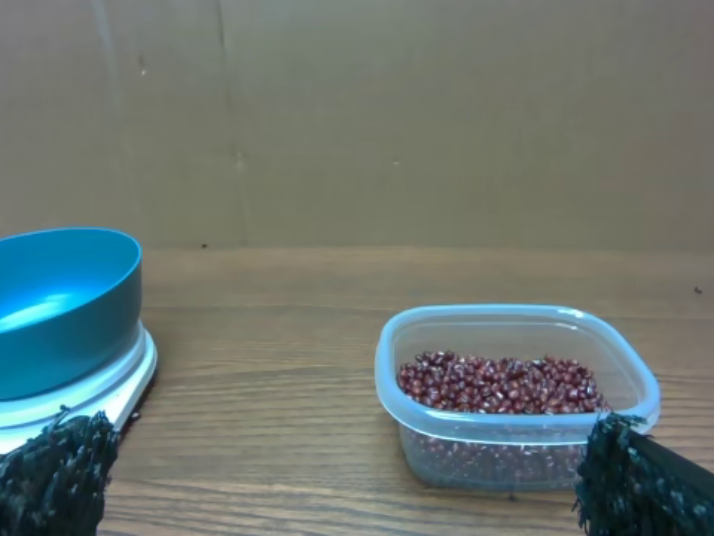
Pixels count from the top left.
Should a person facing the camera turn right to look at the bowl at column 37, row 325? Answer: yes
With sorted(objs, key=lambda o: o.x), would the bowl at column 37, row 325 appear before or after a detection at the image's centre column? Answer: before
